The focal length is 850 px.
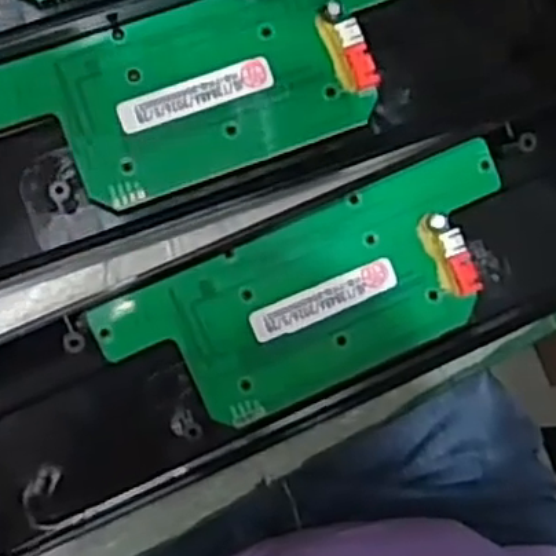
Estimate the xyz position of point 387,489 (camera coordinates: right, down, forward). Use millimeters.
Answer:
(57, 110, 445)

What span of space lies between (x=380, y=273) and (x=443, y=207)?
3.1 cm

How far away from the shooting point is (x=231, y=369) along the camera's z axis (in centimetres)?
26.8

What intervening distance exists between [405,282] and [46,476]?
5.12 inches

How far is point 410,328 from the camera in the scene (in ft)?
0.912

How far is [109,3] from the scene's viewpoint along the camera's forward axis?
0.270 meters

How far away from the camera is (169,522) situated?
0.280 meters

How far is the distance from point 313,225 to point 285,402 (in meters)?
0.057

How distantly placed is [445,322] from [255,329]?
2.47 inches

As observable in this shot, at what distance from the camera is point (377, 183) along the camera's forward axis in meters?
0.277

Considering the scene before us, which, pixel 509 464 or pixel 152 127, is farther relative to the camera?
pixel 509 464

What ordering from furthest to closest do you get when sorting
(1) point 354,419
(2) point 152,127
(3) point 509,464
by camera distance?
(3) point 509,464, (1) point 354,419, (2) point 152,127

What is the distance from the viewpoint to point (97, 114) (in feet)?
0.861

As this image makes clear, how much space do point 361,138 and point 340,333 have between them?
6.4 centimetres

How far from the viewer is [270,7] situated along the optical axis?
273 mm

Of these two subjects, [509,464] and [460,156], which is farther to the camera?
[509,464]

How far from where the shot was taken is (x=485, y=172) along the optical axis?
0.281 m

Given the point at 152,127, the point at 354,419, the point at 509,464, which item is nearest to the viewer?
the point at 152,127

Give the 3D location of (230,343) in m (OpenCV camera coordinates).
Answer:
(-0.015, 0.021, 0.268)

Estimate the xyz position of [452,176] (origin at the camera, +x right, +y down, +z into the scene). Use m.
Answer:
(0.057, -0.033, 0.280)

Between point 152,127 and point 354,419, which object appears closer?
point 152,127

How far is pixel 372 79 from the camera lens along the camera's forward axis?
26.7cm

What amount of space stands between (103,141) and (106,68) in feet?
0.077
